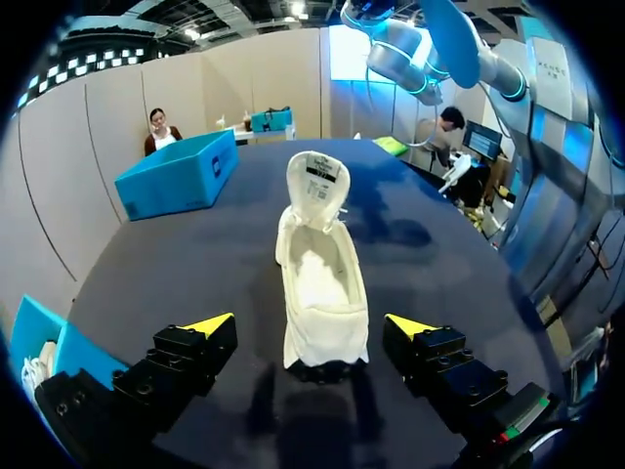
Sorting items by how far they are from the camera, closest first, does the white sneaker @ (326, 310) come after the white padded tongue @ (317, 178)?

no

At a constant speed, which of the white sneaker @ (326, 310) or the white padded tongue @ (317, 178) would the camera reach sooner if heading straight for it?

the white sneaker

